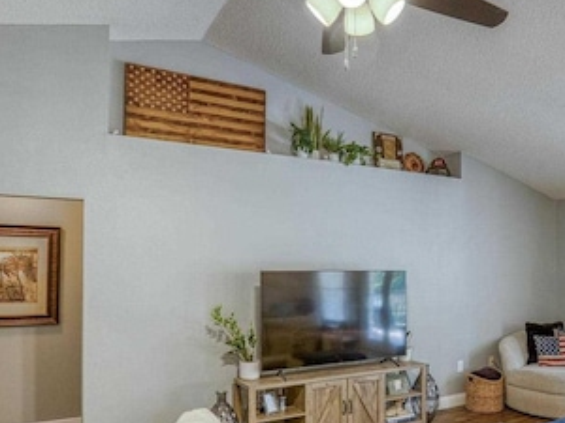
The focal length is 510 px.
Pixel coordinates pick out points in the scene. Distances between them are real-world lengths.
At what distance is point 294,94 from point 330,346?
2.29 metres

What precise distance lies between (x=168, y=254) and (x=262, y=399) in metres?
1.32

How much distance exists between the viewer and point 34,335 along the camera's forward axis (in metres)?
4.98

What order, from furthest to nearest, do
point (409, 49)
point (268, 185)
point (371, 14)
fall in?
point (268, 185), point (409, 49), point (371, 14)

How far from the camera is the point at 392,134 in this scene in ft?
16.9

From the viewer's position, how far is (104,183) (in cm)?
403

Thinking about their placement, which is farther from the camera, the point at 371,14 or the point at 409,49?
the point at 409,49

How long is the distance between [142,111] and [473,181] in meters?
3.24

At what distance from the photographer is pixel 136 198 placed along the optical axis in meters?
4.12

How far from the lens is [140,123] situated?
4.33m

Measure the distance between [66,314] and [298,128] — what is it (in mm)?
2649

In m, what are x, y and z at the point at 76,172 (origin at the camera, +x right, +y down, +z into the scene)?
(-1.33, -0.25, 3.96)

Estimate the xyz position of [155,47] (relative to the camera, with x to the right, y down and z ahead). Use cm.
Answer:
(-92, -126, 449)

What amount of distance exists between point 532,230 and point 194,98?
393cm

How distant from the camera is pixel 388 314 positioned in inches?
177

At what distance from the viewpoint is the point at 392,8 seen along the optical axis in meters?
2.05

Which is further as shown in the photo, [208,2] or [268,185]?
[268,185]

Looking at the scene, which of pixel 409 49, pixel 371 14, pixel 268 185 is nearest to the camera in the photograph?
pixel 371 14

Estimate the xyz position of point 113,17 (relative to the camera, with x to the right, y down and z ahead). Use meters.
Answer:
(-1.05, -1.28, 3.92)

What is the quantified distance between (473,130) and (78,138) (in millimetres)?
3200

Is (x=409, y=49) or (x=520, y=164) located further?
(x=520, y=164)

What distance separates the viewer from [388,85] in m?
4.29

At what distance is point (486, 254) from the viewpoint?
5.30m
